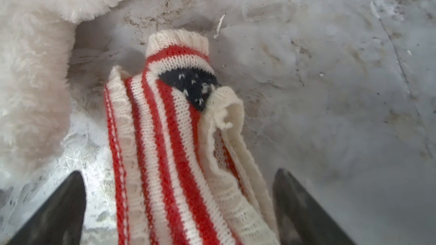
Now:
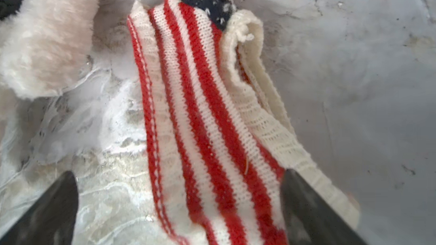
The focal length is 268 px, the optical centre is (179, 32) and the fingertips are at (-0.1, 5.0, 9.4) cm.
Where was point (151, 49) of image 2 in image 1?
[127, 130]
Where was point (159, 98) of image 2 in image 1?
[133, 190]
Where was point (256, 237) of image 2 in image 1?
out of view
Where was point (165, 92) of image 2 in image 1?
[141, 180]
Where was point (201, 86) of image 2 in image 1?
[178, 176]
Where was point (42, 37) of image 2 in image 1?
[22, 110]
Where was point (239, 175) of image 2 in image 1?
out of view
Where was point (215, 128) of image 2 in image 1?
[192, 224]
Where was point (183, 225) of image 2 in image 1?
out of view
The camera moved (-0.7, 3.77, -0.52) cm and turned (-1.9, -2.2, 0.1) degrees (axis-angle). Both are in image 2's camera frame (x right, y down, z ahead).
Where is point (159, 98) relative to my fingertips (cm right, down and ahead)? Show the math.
In image 1: (133, 190)
Lens distortion: small
With the camera's turn undone = (133, 190) rotated by (1.9, 2.2, -0.1) degrees = (145, 177)
Disparity in y = 177 − 98 = 79 px
Pixels from centre = 177 − 32 = 145 px
Depth = (focal length × move down − pixels from centre × move ahead) ÷ disparity = (268 × 3.77 − 145 × (-0.52)) ÷ 79 = (1010.36 − (-75.4)) ÷ 79 = 1085.76 ÷ 79 = 13.7 cm
Right of the camera ≈ -1.0 cm
Down from the camera ≈ 3.2 cm
Offset = (right, down, depth) − fingertips = (-1.0, 3.2, 13.7) − (-0.1, 5.0, 9.4) = (-0.9, -1.8, 4.3) cm
Between the fingers? no
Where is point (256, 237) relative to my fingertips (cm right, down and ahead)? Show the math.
In image 1: out of view, so can't triangulate
Depth ≈ 11.6 cm
Right of the camera ≈ 3.3 cm
Down from the camera ≈ 8.4 cm
Offset = (right, down, depth) − fingertips = (3.3, 8.4, 11.6) − (-0.1, 5.0, 9.4) = (3.4, 3.4, 2.2) cm
Between the fingers? no
